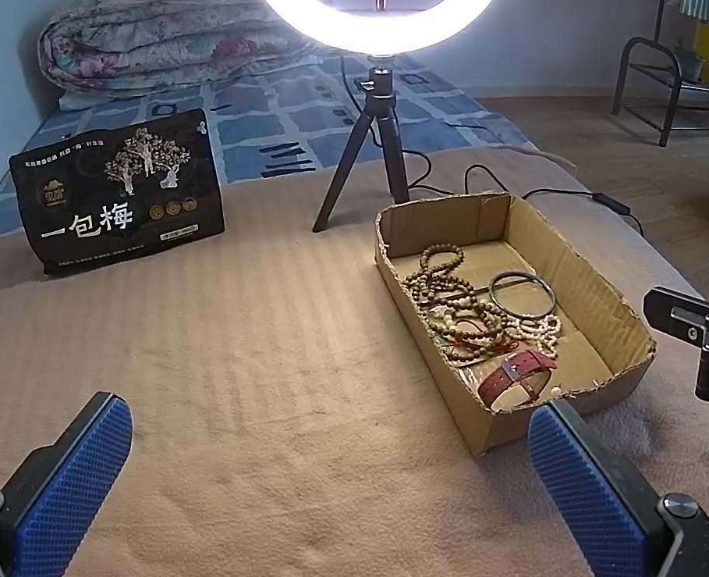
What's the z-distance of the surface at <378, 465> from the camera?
334 millimeters
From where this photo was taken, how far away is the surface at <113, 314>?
450 millimeters
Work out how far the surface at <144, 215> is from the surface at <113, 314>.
121 millimeters
